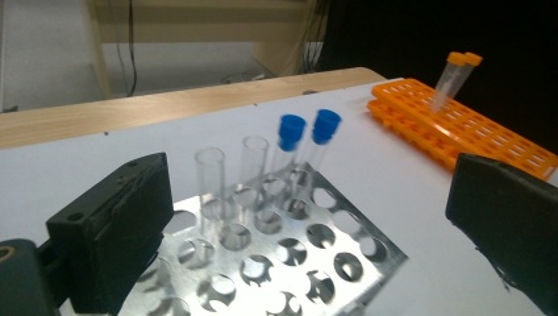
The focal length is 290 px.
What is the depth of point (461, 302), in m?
0.243
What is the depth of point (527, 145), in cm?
39.3
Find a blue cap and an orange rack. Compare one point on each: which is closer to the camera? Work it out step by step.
Blue cap: at (294, 123), depth ~ 17.2 cm
Orange rack: at (448, 132), depth ~ 37.6 cm
Compare the depths: 17.2 < 37.6
Answer: blue cap
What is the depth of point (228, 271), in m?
0.146
